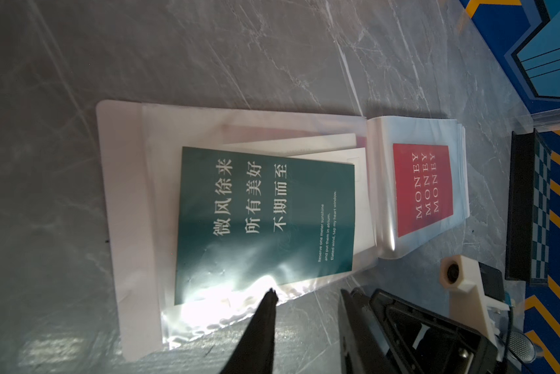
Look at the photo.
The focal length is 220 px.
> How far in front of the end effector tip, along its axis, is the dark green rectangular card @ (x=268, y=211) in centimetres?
about 7.2 centimeters
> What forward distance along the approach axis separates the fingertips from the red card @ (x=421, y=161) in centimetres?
about 18.7 centimeters
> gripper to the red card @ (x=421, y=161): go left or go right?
right
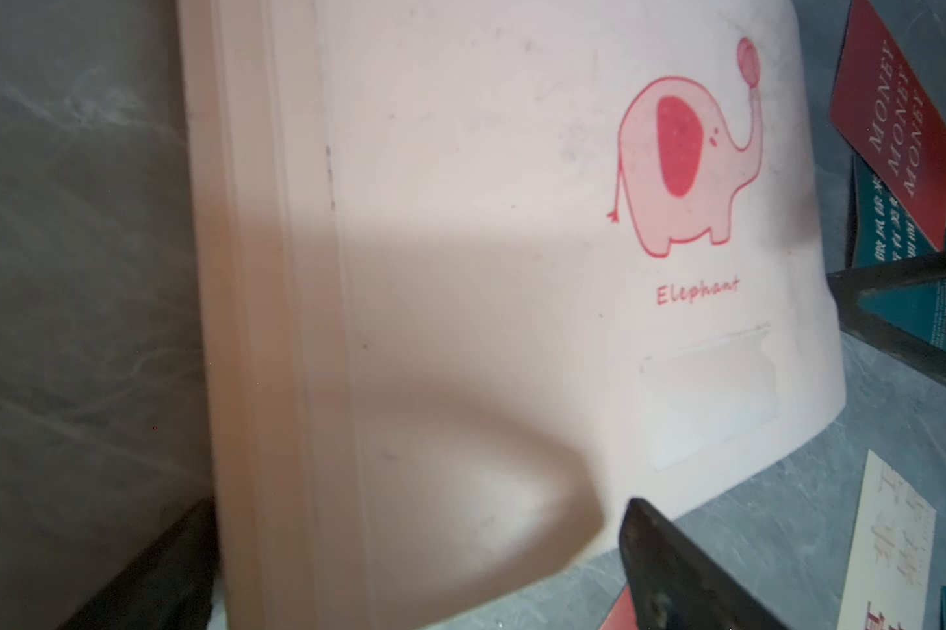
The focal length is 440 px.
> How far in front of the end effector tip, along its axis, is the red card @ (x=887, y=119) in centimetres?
about 20.7 centimeters
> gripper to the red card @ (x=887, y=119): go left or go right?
right
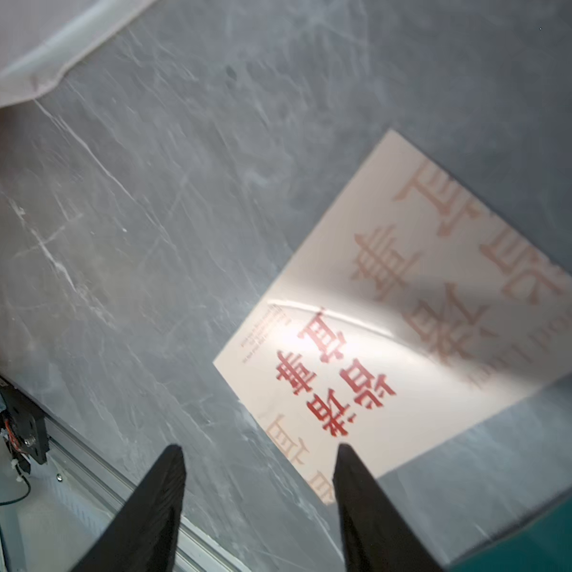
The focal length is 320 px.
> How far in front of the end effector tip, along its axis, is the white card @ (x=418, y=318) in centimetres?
about 4.2 centimeters
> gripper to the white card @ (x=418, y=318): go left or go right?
right
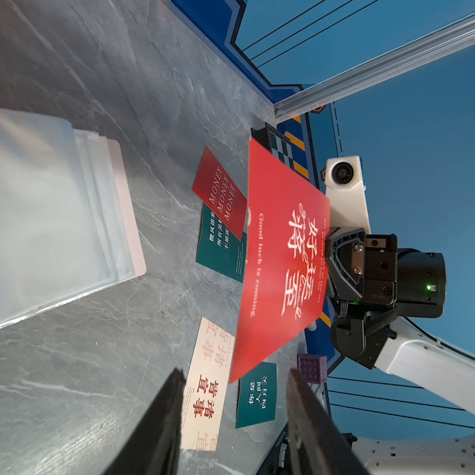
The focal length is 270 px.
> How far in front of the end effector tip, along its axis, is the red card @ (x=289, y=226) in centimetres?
about 6.7 centimeters
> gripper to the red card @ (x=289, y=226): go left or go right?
right
